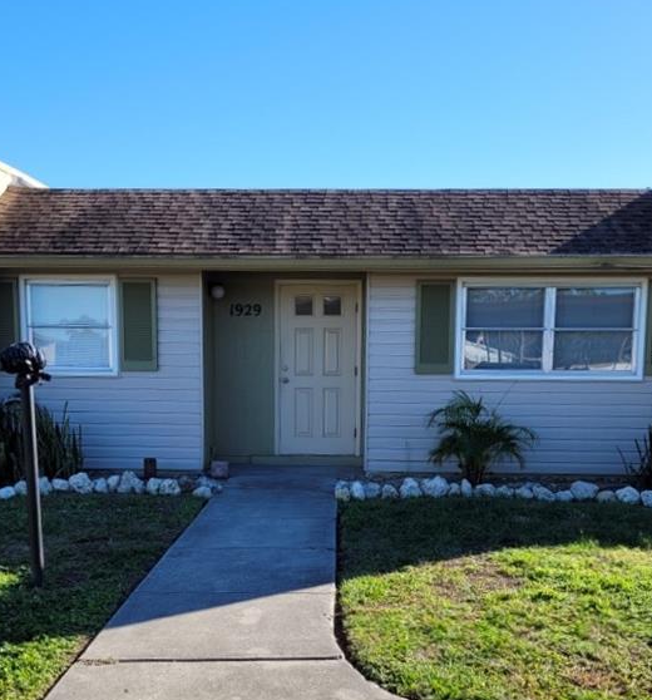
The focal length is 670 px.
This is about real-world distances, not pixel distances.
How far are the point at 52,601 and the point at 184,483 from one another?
3.43 metres

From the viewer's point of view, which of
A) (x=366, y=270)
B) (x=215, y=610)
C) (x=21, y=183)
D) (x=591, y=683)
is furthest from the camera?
(x=21, y=183)

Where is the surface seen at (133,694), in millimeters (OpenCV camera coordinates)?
(-912, 1630, 3188)

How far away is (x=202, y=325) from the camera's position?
824 cm

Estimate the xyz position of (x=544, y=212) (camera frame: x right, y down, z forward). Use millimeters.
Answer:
(2811, -1768, 8703)

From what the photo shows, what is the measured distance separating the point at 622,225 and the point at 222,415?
18.5ft

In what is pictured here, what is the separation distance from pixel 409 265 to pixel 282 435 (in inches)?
112

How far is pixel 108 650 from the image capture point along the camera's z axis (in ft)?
11.8

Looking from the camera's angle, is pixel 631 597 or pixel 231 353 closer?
pixel 631 597

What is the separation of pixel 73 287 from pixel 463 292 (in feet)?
15.6

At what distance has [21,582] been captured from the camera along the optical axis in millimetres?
4491

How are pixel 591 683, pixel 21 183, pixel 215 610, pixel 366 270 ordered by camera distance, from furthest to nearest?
pixel 21 183 > pixel 366 270 > pixel 215 610 > pixel 591 683

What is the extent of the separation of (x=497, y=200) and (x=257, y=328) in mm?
3639

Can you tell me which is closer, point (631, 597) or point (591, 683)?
point (591, 683)

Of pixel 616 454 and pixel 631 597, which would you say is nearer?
pixel 631 597

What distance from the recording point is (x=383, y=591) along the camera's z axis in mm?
4410

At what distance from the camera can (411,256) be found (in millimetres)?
7795

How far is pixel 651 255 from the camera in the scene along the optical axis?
303 inches

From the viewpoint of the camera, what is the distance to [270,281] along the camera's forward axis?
881cm

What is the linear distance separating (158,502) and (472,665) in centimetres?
409

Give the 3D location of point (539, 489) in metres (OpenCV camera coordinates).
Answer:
(2.28, 1.49, 7.23)

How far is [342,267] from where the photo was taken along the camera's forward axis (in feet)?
25.8

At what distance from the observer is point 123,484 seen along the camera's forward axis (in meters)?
7.25
